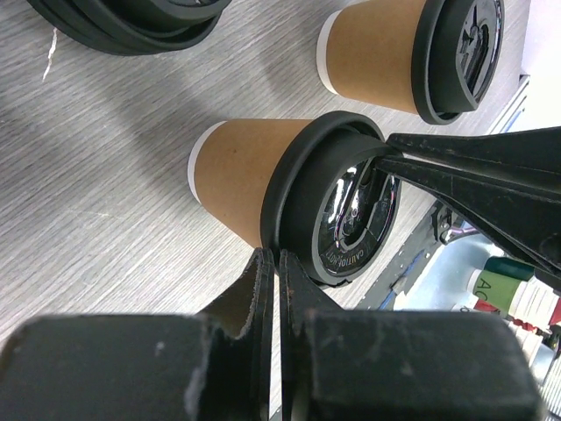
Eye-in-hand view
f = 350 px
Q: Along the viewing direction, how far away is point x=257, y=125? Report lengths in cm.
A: I'd estimate 18 cm.
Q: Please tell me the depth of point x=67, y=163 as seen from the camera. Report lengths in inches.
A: The depth is 6 in.
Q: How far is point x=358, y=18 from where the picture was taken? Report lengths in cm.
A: 22 cm, roughly.
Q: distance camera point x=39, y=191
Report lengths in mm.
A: 158 mm or so.
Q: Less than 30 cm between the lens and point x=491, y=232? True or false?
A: True.
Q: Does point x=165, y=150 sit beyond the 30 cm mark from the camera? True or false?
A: False.
